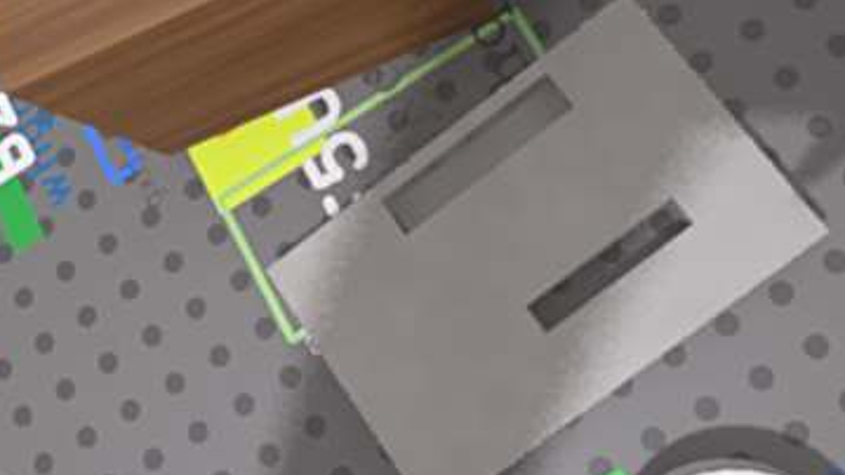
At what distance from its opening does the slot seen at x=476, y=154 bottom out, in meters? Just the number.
0.013
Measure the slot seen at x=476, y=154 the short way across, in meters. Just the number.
0.018
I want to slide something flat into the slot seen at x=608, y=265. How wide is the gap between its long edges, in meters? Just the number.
0.013
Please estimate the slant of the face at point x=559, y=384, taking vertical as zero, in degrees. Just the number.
90
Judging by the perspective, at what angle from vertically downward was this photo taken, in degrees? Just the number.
16
